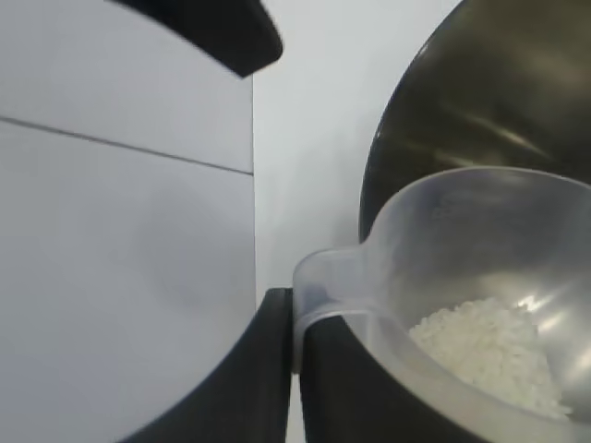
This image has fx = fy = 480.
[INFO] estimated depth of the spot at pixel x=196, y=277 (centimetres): 42.8
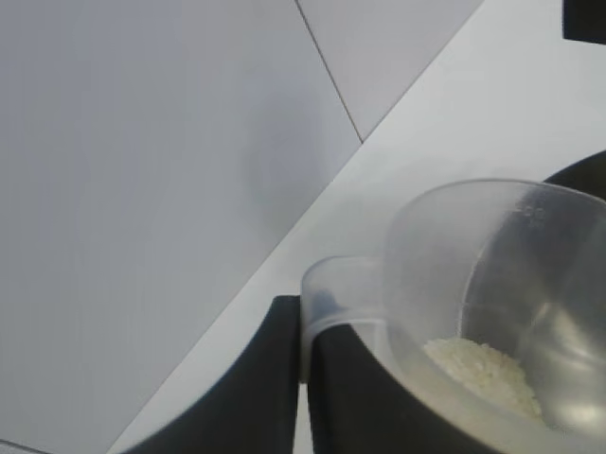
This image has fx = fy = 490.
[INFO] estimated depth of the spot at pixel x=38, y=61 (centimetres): 30.2
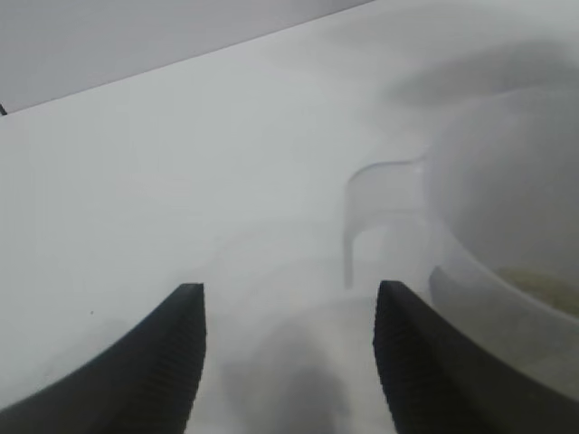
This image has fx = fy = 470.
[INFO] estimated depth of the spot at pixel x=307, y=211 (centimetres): 21.9
